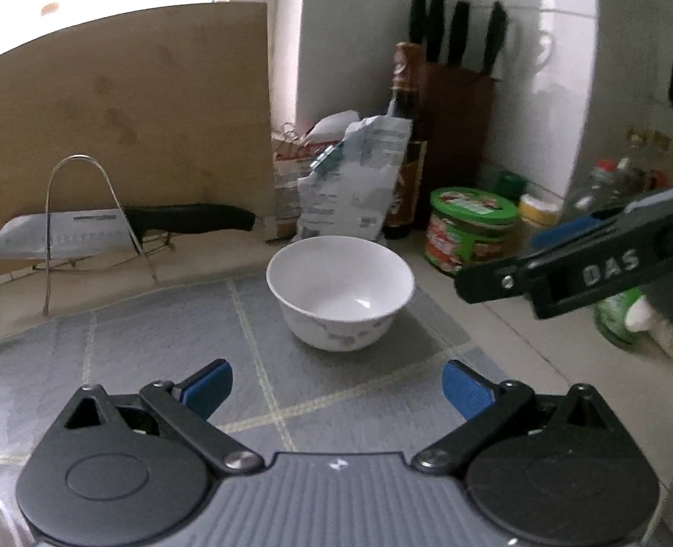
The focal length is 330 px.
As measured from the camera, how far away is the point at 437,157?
389 mm

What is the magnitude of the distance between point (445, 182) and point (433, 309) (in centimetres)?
19.5

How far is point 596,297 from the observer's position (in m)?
0.078

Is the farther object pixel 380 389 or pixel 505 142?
pixel 505 142

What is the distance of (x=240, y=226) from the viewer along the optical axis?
0.309 m

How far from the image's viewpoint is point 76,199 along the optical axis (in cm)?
23.8

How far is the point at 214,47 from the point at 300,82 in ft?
0.437

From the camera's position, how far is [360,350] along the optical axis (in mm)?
257

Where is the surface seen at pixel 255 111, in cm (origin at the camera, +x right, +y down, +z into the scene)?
(-8.3, -16.9, 30.5)

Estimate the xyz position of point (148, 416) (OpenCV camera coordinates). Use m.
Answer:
(-0.057, 0.043, 0.081)

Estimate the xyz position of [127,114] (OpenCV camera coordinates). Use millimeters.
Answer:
(-204, -157, 246)

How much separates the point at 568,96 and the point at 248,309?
439 mm

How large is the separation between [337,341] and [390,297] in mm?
64

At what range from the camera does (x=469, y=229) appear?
319mm

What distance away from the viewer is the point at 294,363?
0.792ft

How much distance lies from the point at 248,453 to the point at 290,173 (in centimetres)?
35.9

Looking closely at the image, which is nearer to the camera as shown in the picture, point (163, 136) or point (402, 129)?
point (163, 136)

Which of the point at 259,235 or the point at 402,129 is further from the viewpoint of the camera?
the point at 259,235

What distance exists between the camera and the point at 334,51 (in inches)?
14.20

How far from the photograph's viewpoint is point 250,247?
0.379 m

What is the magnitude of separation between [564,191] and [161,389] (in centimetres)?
43.7

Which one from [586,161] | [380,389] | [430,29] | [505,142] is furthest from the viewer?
[505,142]

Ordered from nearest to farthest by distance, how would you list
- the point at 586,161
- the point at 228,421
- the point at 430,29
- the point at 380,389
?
the point at 228,421 < the point at 380,389 < the point at 586,161 < the point at 430,29
